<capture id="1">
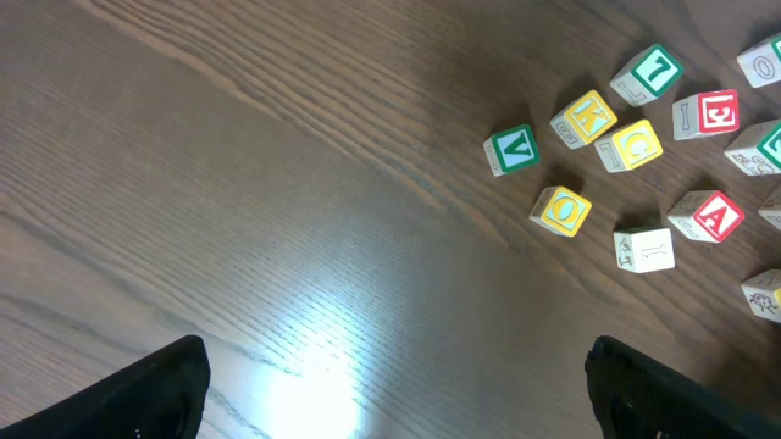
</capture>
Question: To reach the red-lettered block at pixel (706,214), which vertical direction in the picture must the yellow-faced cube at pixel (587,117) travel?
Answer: Down.

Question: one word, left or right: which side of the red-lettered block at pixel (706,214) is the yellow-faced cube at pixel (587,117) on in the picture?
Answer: Left.

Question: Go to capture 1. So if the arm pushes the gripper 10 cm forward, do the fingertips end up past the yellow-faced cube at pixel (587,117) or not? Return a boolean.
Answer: False

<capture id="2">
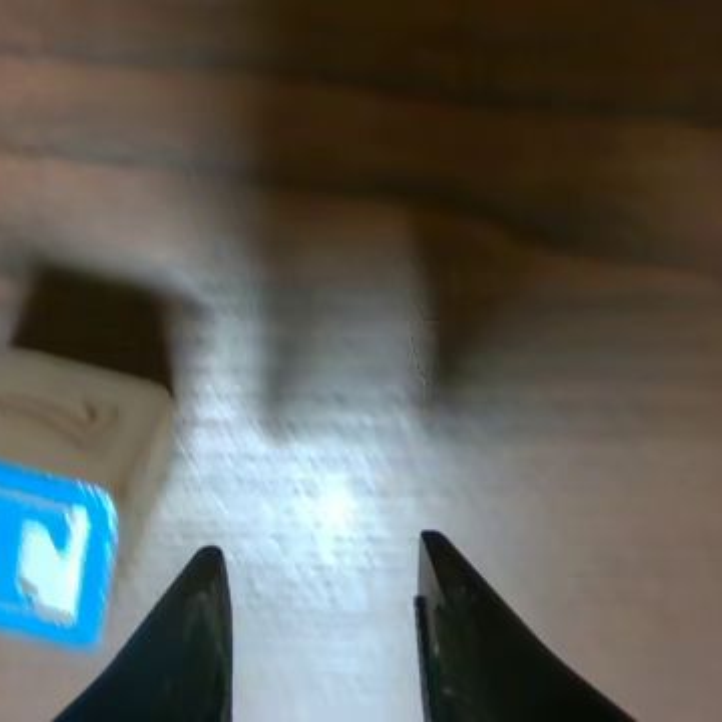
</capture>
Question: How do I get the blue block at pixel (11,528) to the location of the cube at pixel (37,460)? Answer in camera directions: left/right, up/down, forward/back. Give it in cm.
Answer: Right 0.4 cm / up 1.0 cm / back 0.1 cm.

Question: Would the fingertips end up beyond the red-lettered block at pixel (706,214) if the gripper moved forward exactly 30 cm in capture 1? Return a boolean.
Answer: True

